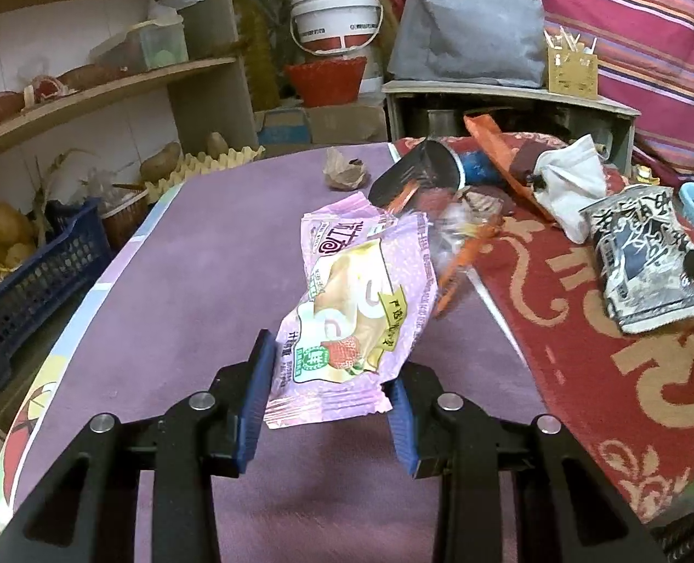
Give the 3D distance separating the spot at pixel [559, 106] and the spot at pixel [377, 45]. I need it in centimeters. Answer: roughly 63.8 centimetres
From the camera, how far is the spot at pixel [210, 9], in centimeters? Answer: roughly 60.3 centimetres
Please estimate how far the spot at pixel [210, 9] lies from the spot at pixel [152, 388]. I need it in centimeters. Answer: roughly 89.5 centimetres
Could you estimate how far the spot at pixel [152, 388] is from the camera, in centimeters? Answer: roughly 18.9 centimetres
